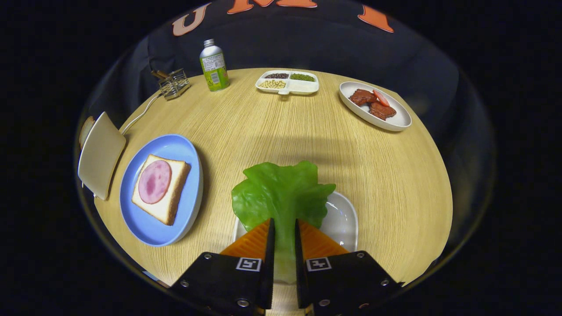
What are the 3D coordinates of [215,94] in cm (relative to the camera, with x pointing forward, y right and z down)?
(32.1, -19.1, -21.9)

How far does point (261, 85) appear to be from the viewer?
306 mm

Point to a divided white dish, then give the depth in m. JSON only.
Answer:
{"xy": [287, 82], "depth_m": 0.307}

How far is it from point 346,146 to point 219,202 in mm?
214

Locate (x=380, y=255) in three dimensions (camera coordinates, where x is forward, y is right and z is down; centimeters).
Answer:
(12.1, 12.9, 14.2)

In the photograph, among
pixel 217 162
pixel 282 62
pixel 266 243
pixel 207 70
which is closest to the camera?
pixel 266 243

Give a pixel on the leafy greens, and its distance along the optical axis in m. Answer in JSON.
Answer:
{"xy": [281, 199], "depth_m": 0.143}

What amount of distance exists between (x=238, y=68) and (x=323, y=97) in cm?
49.3

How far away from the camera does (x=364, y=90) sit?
283 mm

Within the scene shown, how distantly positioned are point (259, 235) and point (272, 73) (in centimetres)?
47.2

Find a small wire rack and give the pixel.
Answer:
[174,82]

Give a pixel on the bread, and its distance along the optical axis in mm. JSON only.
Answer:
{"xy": [169, 206], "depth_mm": 140}

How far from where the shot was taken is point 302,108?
0.900 ft

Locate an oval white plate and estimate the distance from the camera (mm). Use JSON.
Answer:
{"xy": [397, 122], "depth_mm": 258}

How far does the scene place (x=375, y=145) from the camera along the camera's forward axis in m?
0.22

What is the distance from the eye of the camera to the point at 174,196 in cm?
15.1

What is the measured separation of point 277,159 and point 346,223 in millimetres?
136

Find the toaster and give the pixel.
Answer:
(100, 153)

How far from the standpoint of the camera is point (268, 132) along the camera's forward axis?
0.24 m

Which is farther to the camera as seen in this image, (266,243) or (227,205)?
(227,205)

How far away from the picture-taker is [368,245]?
13.3 cm

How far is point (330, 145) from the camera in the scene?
22.2 cm

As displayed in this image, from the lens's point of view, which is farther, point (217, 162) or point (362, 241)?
point (217, 162)
